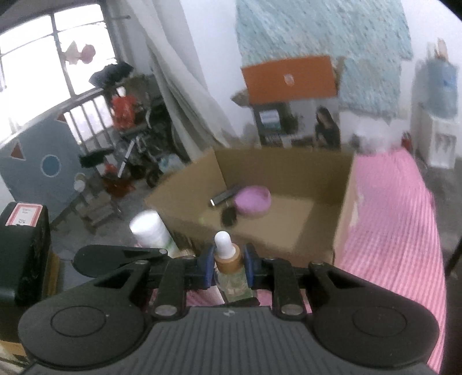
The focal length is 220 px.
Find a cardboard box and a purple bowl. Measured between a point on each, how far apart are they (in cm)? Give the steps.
Cardboard box: pixel (288, 90), depth ≈ 88.5 cm
Purple bowl: pixel (249, 206), depth ≈ 43.5 cm
Offset in the image plane ≈ 56.3 cm
Depth offset = 88.5 − 43.5 = 45.0 cm
Total distance = √(offset in the image plane² + depth offset²) = √(56.3² + 45.0²) = 72.1 cm
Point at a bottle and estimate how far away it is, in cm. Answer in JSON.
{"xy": [230, 271], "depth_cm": 12.4}
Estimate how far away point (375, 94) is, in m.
1.140
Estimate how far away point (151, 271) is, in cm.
8.7
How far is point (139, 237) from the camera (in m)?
0.293
